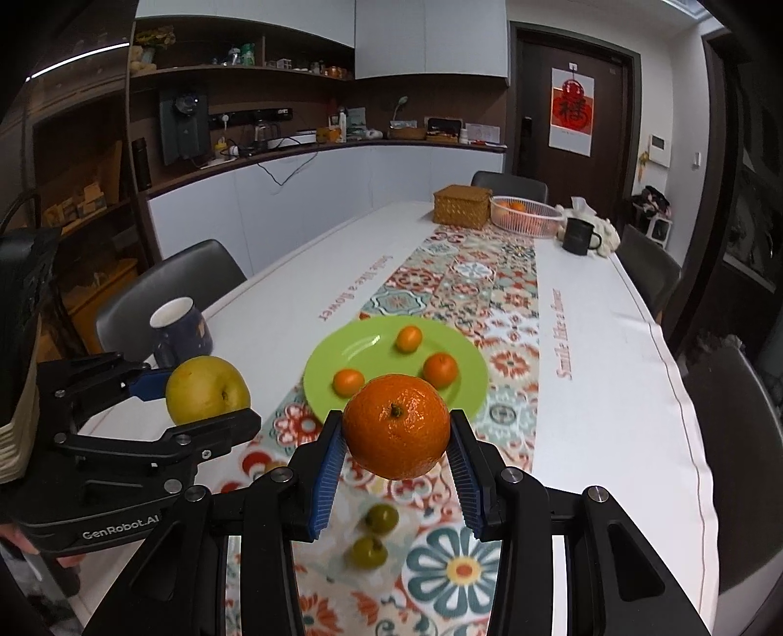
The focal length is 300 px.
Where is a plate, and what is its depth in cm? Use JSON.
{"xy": [465, 386], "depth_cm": 33.8}
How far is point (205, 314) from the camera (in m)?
0.488
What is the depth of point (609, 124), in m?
1.363
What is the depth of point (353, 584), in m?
0.181
